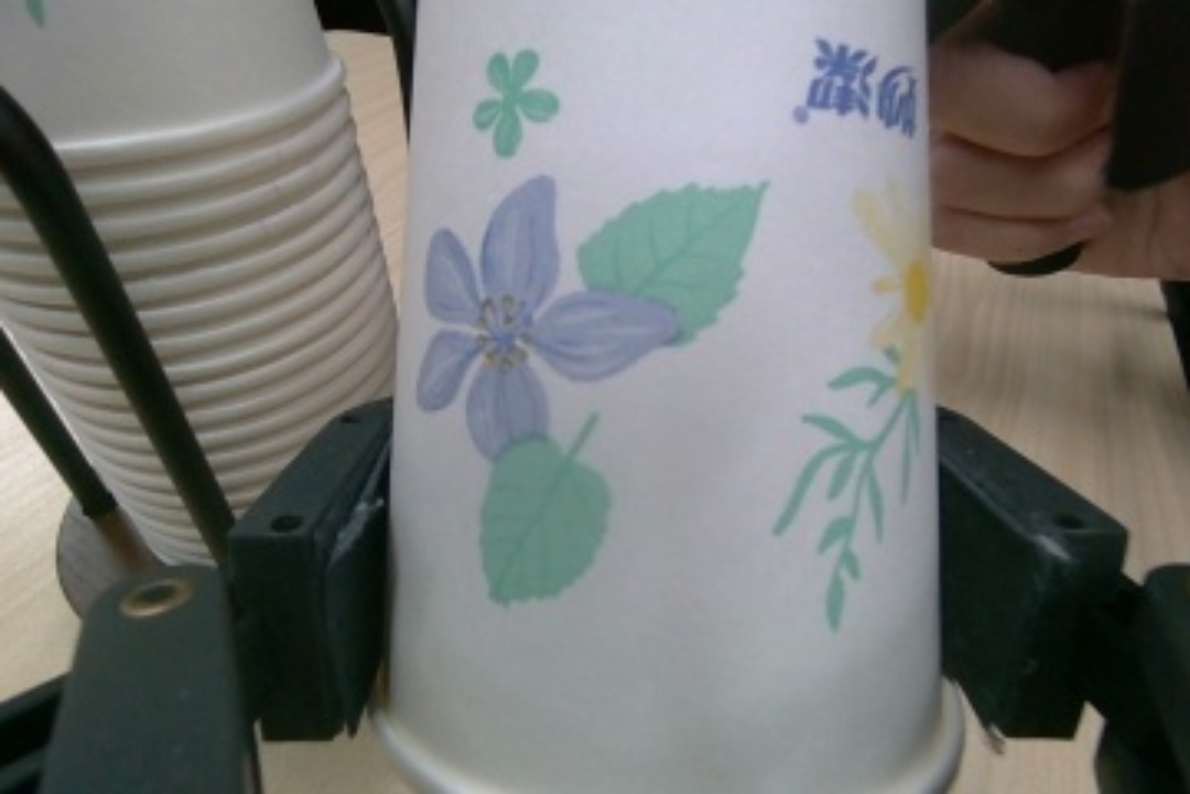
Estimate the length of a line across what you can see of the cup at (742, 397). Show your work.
Physical size ≈ 4.6 cm
Endpoints: (398, 397), (930, 397)
Apparent size = 930 - 398 = 532 px
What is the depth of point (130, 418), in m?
0.13
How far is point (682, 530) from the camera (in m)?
0.05
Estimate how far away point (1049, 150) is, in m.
0.15
